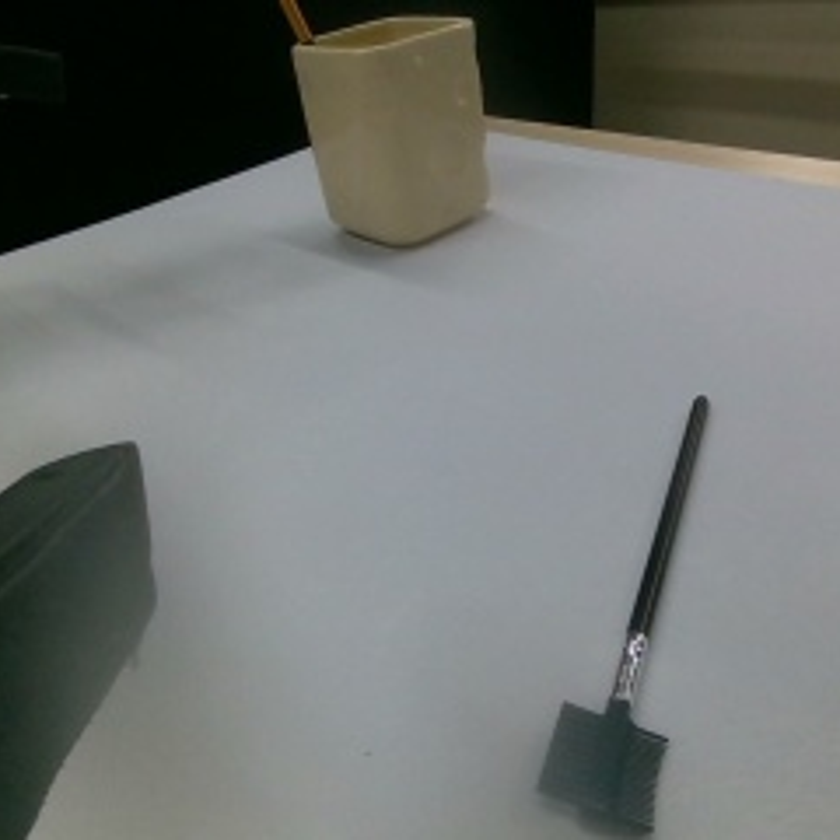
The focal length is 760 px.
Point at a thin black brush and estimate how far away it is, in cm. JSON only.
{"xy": [649, 596], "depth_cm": 20.9}
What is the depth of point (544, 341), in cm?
33.7
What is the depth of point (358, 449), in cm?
29.0
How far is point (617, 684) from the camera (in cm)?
18.9
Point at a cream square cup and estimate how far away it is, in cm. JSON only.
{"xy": [393, 131], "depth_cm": 40.1}
